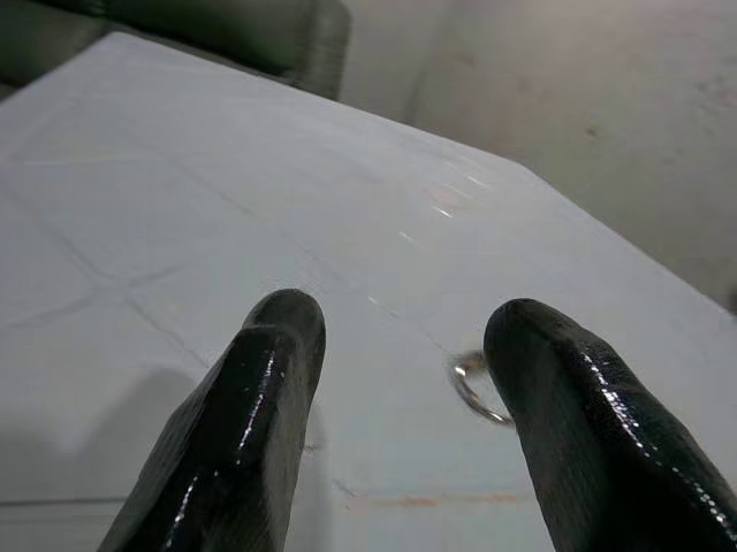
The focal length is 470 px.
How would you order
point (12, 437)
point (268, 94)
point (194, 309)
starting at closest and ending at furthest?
point (12, 437)
point (194, 309)
point (268, 94)

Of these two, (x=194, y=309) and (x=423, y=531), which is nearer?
(x=423, y=531)

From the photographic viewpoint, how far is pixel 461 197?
21.98 inches

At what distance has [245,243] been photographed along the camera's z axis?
0.265m

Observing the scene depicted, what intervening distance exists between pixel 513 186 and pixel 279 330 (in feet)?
2.411

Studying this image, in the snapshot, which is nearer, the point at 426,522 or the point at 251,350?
the point at 251,350

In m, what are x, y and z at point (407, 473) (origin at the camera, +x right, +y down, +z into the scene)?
(0.011, 0.070, 0.164)

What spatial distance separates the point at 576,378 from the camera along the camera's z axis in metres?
0.070

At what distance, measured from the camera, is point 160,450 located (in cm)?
6.2

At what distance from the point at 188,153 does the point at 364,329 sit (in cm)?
21.8

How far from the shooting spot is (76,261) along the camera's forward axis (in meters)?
0.195

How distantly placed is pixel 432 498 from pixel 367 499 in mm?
25

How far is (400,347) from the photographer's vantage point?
0.231 m

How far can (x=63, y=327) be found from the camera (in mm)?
162

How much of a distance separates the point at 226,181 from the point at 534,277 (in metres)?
0.263

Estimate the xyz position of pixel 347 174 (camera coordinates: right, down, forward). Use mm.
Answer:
(-28, -99, 464)

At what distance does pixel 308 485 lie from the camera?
0.477 ft

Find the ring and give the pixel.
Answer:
[470, 381]
